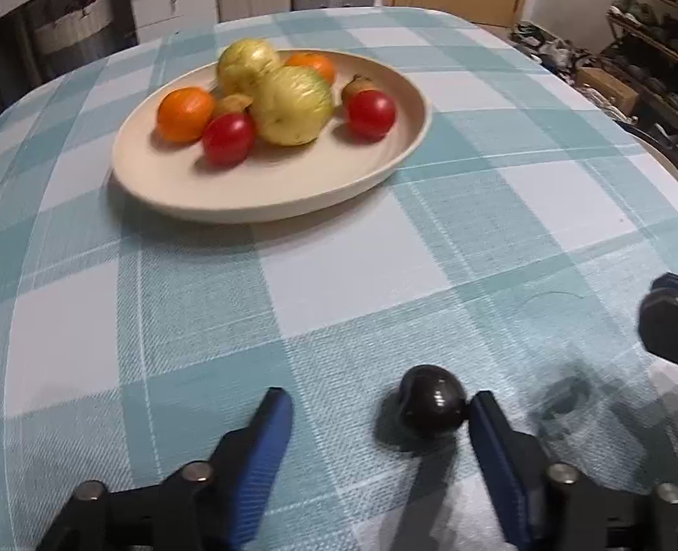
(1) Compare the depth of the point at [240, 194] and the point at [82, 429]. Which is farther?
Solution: point at [240, 194]
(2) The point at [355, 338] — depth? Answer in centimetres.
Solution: 16.7
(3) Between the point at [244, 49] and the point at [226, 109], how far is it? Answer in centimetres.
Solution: 6.2
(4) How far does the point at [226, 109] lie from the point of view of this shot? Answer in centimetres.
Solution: 23.7
